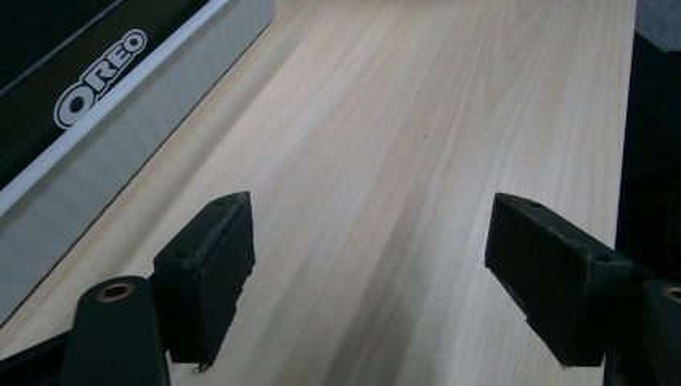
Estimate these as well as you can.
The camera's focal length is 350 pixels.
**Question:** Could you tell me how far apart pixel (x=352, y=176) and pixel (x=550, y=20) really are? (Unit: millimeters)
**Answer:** Around 173 millimeters, point to point.

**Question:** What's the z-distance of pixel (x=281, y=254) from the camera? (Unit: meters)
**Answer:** I'd say 0.138 meters.

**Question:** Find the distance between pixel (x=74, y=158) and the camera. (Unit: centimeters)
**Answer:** Somewhere near 11.0 centimeters.

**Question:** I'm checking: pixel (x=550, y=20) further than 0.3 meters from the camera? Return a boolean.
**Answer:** false

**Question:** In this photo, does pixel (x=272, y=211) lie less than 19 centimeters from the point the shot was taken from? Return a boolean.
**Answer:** true

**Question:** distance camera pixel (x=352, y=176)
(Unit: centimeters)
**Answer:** Its depth is about 15.6 centimeters.

